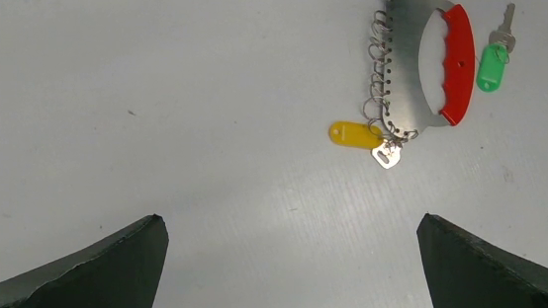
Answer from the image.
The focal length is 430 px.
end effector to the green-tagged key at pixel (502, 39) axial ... 28 cm.
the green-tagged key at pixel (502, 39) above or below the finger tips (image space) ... Above.
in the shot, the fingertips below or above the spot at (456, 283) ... Above.
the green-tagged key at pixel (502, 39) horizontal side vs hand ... Right.
